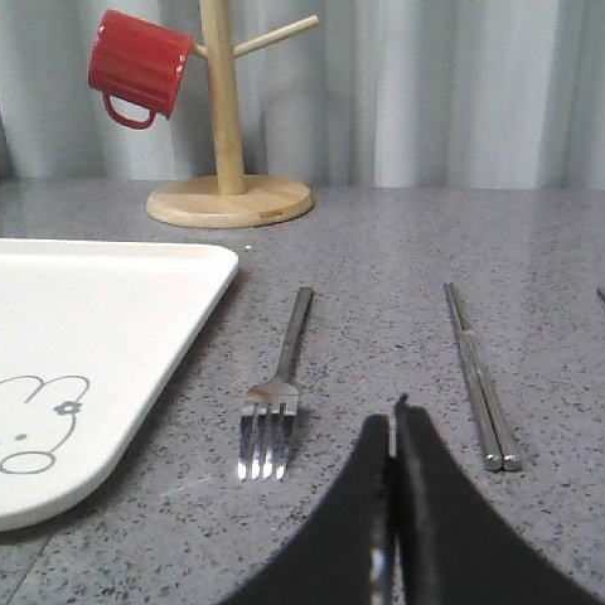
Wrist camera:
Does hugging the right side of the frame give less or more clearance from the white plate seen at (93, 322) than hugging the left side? more
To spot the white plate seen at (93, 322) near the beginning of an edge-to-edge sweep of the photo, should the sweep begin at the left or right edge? left
